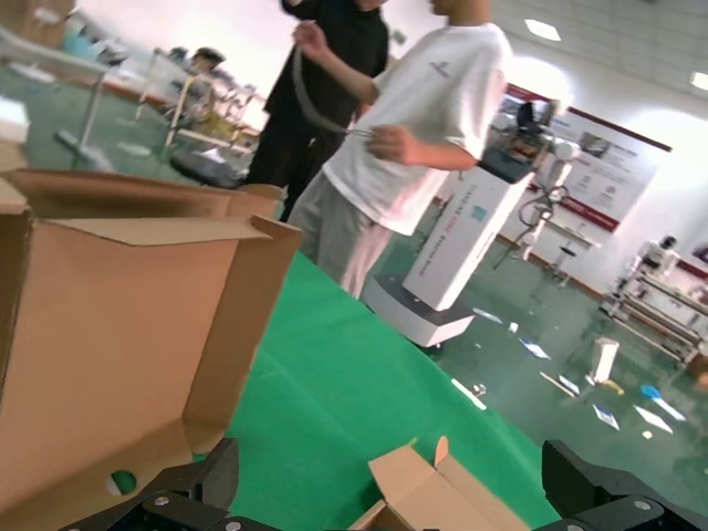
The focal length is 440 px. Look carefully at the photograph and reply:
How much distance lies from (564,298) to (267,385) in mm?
5708

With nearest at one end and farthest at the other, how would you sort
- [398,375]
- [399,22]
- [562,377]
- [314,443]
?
[314,443]
[398,375]
[562,377]
[399,22]

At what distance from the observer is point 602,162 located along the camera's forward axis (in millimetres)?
5609

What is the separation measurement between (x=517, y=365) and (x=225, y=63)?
4511 millimetres

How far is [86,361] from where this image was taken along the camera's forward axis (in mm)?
307

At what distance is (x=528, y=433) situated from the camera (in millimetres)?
2316

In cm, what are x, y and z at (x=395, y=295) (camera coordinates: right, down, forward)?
(21.7, 15.5, 241.5)

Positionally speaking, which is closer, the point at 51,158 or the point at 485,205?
the point at 485,205

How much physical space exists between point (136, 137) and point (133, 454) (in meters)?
4.025

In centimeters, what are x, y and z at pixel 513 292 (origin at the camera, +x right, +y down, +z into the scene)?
(172.0, 26.8, 473.1)

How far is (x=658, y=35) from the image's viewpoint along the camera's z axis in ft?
15.912

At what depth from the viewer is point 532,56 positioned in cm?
603.5

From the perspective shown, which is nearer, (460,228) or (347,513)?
(347,513)

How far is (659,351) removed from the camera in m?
5.269

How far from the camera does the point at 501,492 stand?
1.910ft

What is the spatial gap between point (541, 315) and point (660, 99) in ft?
11.401

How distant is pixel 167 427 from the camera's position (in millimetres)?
431

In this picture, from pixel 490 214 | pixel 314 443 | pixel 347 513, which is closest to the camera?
pixel 347 513

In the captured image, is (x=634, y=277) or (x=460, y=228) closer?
(x=460, y=228)

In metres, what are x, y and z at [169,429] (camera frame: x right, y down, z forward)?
(-0.186, 0.161, 0.430)

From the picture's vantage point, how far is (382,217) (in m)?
1.236

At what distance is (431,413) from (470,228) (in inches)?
70.71

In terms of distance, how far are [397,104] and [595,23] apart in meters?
5.451
